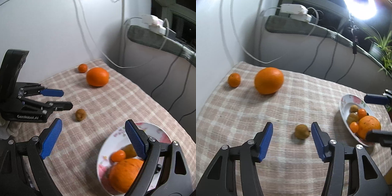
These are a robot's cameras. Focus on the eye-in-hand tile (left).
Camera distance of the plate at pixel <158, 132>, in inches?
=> about 6.8 inches
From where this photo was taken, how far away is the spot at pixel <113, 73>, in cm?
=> about 36.7 centimetres
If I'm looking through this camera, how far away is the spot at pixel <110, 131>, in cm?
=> about 21.2 centimetres
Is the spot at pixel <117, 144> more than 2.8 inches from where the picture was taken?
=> yes
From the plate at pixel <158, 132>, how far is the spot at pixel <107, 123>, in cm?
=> about 13.2 centimetres
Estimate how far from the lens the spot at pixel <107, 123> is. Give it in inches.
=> about 8.9 inches
